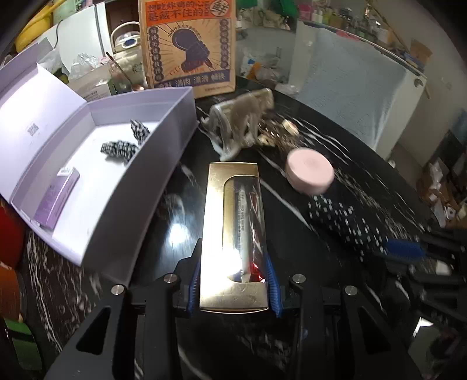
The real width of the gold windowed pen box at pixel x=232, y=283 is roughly 33 mm.
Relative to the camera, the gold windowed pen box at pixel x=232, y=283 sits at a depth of 78 mm.
